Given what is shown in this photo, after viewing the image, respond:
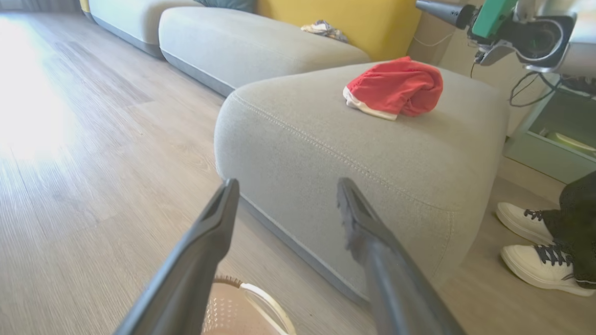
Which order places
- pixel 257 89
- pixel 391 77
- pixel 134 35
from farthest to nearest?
pixel 134 35 > pixel 257 89 > pixel 391 77

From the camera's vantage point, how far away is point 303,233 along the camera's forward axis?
0.516 m

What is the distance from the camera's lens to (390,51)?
4.143ft

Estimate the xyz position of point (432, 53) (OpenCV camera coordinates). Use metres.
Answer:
(0.725, -0.615, 1.328)

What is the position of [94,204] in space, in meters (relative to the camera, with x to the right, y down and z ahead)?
(-0.537, 0.099, 0.648)

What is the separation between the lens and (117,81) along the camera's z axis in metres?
1.235

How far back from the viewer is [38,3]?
2.083 meters

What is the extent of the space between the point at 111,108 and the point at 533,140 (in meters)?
2.041

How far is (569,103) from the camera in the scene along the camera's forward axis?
117.4 cm

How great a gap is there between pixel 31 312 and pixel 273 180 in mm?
513

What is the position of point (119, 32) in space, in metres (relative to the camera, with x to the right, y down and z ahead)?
(-1.257, -0.950, 1.670)

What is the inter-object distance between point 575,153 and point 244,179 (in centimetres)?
159.1

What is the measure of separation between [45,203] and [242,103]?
1.927 feet

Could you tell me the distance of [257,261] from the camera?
2.020 feet

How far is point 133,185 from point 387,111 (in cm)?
71.6

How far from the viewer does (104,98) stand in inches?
42.67

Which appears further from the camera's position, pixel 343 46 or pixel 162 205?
pixel 343 46

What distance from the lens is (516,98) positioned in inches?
52.25

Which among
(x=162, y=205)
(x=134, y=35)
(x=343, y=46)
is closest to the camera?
(x=162, y=205)

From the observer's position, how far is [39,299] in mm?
458

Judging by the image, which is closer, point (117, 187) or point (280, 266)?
point (280, 266)

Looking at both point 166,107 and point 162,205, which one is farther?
point 166,107

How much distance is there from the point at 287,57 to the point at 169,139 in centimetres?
53.9
